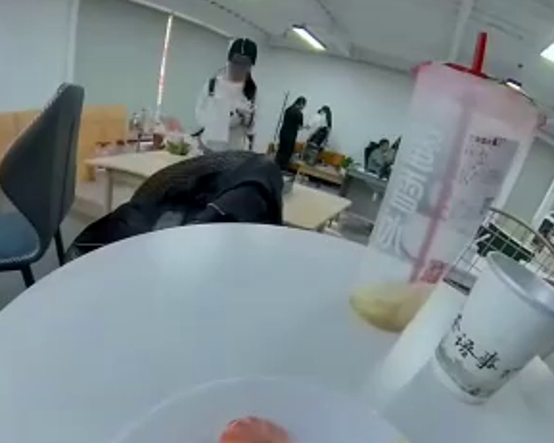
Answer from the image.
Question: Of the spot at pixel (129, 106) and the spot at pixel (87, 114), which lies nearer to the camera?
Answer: The spot at pixel (87, 114).

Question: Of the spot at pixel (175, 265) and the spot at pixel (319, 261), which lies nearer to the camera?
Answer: The spot at pixel (175, 265).

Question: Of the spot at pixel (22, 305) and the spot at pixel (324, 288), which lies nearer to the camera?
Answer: The spot at pixel (22, 305).

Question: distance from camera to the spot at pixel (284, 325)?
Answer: 19 cm.

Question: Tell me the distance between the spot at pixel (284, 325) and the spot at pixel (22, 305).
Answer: 18 cm.

